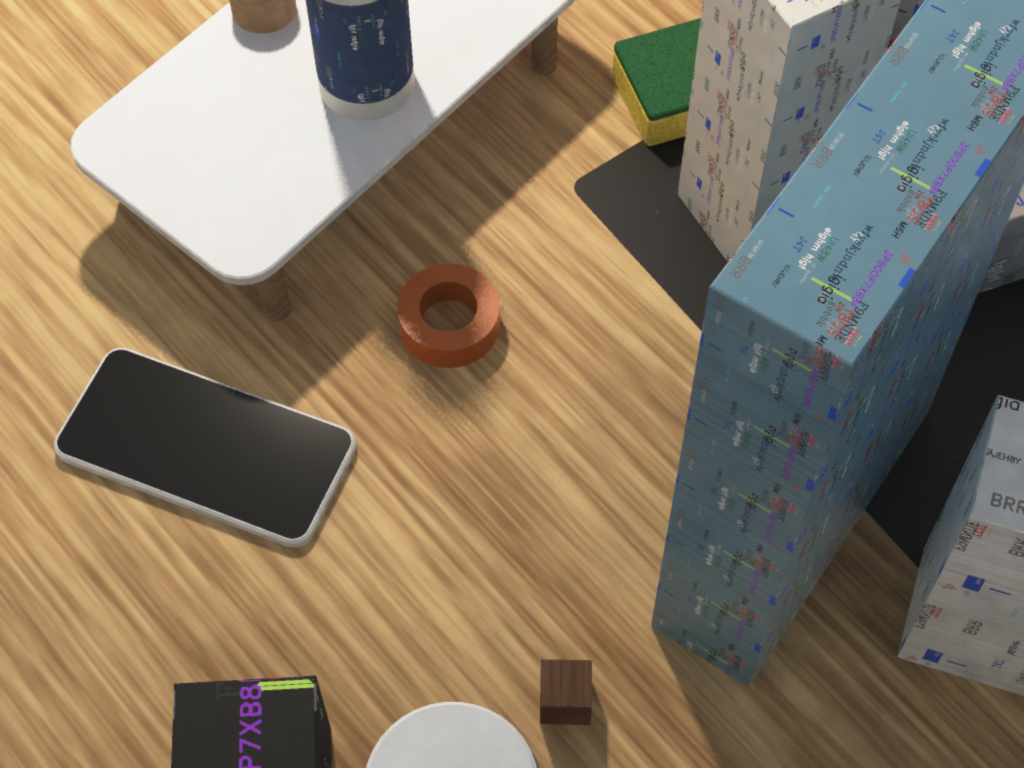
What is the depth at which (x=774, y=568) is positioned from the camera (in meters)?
0.765

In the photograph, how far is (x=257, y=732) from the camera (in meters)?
0.796

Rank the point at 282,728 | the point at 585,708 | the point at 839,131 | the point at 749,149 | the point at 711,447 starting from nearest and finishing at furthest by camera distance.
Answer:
1. the point at 839,131
2. the point at 711,447
3. the point at 282,728
4. the point at 585,708
5. the point at 749,149

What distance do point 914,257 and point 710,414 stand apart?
108 mm

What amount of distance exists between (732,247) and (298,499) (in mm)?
279

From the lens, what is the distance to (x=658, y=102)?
1.029 meters

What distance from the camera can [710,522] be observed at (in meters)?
0.769

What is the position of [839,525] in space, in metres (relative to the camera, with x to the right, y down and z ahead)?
(0.158, 0.068, 0.860)

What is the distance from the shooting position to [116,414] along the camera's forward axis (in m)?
0.955

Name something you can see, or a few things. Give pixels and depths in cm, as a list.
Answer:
- cube (566, 692): 86.0 cm

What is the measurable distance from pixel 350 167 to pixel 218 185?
7.1cm

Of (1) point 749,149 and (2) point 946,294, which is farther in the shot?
(1) point 749,149

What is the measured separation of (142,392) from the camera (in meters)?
0.962

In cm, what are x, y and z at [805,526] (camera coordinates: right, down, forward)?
(12.1, 5.9, 73.6)

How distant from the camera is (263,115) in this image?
980 millimetres

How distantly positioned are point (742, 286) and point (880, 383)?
108 mm

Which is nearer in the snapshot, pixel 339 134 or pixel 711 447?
pixel 711 447

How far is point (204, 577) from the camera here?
917 millimetres
